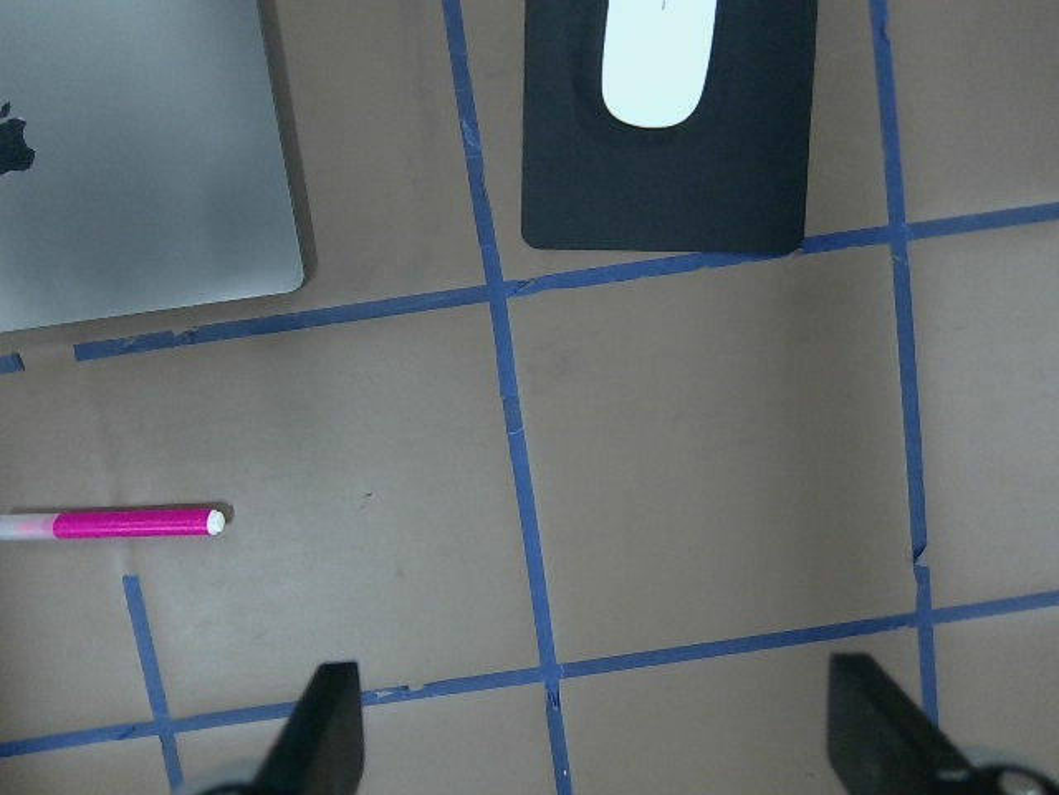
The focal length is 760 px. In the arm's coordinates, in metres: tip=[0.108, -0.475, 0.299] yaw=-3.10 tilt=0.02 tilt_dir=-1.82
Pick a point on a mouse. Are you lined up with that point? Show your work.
Mouse: at (659, 65)
Spot straight below the gripper: (552, 455)
Gap right in the picture ≈ 0.061 m
Gap up in the picture ≈ 0.221 m
Picture right, in the arm's axes = (cos(yaw), sin(yaw)) = (cos(-3.10), sin(-3.10)) = (-0.999, -0.042)
Picture up, in the arm's axes = (-sin(yaw), cos(yaw)) = (0.042, -0.999)
Move = gap right × picture right + gap up × picture up = 0.061 × (-0.999, -0.042) + 0.221 × (0.042, -0.999) = (-0.052, -0.223) m
New position = tip + move = (0.108, -0.475) + (-0.052, -0.223) = (0.056, -0.698) m
Distance to move = √((-0.052)² + (-0.223)²) = 0.229 m
Lined up (within 0.02 m)? 0.229 ≥ 0.02, so no
